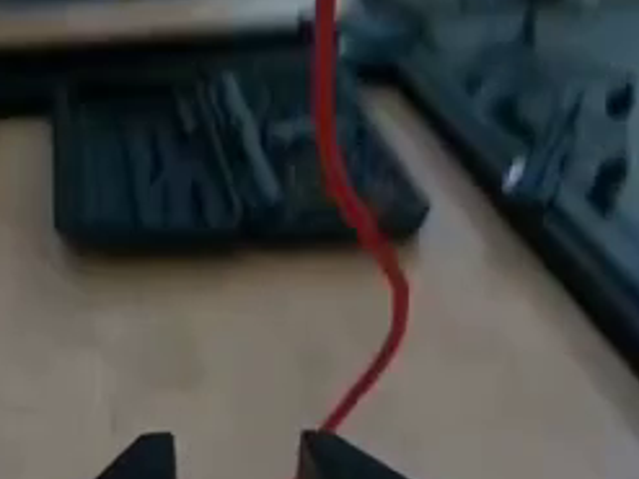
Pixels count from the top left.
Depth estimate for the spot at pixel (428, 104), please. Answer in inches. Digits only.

20.9

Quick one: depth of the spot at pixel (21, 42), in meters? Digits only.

0.555

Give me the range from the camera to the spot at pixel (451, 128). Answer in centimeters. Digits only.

50.5

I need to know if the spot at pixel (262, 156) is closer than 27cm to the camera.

Nope

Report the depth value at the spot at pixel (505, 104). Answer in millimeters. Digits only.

521

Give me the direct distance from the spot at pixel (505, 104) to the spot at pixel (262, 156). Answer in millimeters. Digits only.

159

